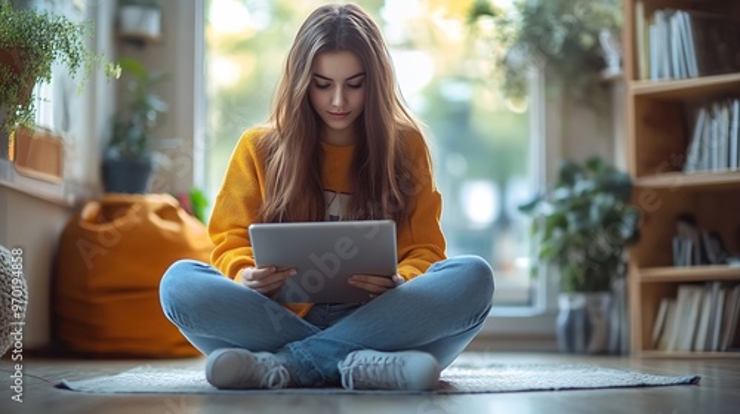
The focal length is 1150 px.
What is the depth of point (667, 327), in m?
3.383
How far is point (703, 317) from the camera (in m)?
3.311
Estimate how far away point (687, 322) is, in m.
3.352
